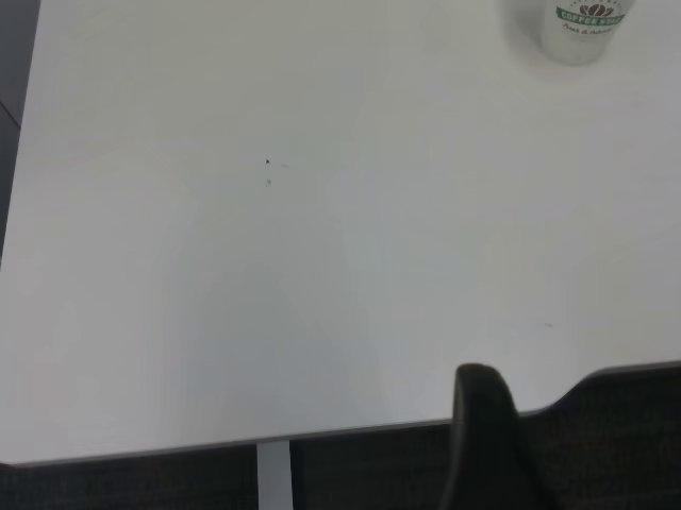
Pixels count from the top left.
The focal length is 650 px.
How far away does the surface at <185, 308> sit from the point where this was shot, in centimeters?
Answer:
Depth: 52.3 centimeters.
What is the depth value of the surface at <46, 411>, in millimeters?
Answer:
492 millimeters or so.
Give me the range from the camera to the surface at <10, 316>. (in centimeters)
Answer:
Somewhere near 52.5 centimeters.
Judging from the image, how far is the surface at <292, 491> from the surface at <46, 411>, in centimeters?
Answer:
The distance is about 86.3 centimeters.
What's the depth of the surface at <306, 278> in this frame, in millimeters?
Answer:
530 millimeters.
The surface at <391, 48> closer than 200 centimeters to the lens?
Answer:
yes
